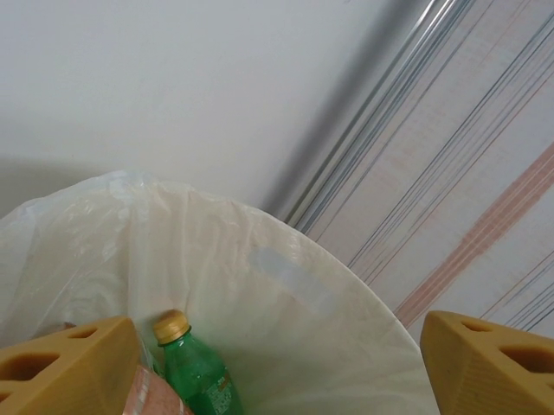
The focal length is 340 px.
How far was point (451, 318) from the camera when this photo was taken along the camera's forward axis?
0.271ft

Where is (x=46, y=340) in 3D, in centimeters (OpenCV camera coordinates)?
(-5.3, 3.2, 7.8)

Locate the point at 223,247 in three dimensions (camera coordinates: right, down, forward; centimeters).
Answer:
(-4.4, 3.7, 29.7)

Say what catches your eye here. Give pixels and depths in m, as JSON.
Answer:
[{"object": "liner", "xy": [286, 285], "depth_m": 0.310}]

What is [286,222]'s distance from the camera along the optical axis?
0.656 metres

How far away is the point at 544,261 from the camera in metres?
0.440

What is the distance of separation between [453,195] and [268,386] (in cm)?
37.4

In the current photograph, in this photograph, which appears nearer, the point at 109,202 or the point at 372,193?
the point at 109,202

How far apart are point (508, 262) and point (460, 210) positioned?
0.093 meters

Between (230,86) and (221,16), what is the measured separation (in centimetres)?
8.5

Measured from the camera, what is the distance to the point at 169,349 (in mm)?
302

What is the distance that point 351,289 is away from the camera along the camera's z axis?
28.3cm

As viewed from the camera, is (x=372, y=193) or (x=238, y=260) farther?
(x=372, y=193)

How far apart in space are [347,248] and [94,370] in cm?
54.7

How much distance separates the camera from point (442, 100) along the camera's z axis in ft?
1.650

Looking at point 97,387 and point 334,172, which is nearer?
point 97,387

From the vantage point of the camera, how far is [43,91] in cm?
28.2

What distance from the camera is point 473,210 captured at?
48.5 centimetres
